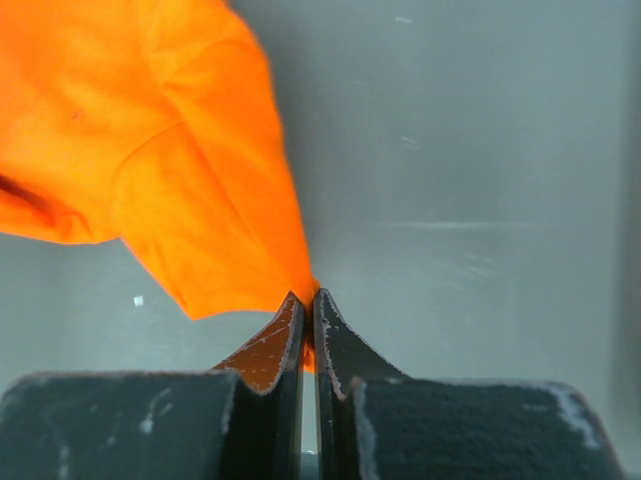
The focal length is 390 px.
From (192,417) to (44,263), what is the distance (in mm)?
367

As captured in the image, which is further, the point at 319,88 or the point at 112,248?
the point at 112,248

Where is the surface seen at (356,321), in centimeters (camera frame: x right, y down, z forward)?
(2.7, 5.9, 29.6)

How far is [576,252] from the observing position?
273mm

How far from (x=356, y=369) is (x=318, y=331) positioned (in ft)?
0.088

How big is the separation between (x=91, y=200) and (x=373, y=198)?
0.225m

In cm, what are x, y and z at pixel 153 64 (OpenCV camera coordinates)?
(-12.9, -13.9, 30.1)

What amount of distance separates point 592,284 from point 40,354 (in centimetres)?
44.1

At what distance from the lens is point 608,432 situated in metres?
0.279

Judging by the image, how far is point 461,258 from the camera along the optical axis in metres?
0.283

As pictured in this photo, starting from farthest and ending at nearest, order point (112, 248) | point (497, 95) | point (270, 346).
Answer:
point (112, 248) > point (497, 95) > point (270, 346)

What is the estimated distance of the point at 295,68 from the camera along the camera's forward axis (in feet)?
0.942

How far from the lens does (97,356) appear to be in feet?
1.069

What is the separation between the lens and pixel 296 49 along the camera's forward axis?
0.286m

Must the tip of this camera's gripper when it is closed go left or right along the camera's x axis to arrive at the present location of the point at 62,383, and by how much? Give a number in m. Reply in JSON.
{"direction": "left", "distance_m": 0.019}

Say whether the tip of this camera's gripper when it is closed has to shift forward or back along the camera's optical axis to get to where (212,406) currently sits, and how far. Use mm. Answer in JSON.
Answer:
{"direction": "back", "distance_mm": 116}

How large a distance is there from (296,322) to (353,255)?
0.620ft

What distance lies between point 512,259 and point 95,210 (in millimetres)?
324

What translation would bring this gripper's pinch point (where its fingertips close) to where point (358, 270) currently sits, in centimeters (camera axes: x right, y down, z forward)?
(3.2, 0.0, 14.4)

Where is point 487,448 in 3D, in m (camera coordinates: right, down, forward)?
(0.013, 0.016, 0.031)

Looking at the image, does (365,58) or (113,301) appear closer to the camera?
(365,58)

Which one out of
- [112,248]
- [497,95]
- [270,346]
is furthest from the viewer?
[112,248]

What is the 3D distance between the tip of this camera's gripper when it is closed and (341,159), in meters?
0.162

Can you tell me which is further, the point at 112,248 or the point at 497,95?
the point at 112,248

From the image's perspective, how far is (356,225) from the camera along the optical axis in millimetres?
291

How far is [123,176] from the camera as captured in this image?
0.994ft

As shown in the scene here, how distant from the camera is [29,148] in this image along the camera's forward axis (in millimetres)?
314
